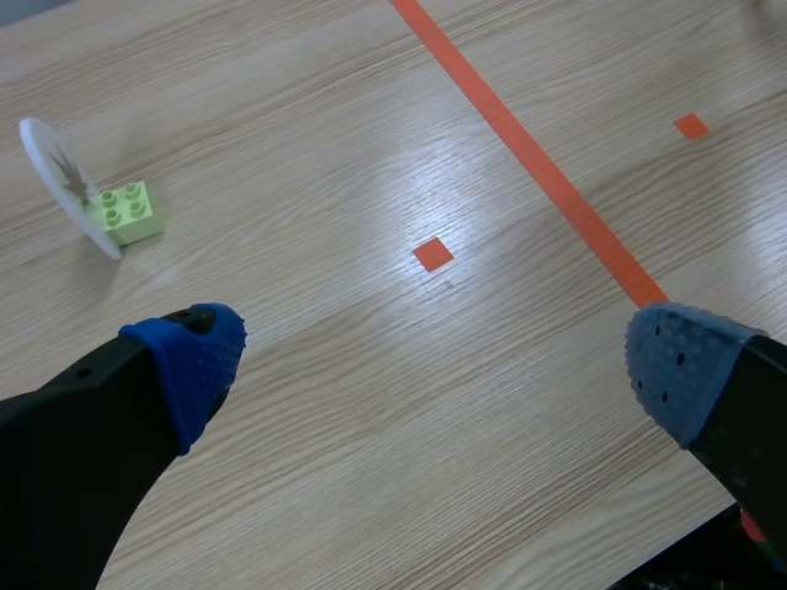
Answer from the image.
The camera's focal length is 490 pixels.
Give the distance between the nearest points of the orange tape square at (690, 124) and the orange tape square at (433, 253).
0.193 meters
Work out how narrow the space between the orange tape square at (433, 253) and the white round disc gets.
0.185 meters
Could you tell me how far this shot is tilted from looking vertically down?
22 deg
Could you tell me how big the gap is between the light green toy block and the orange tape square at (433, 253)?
0.174 meters
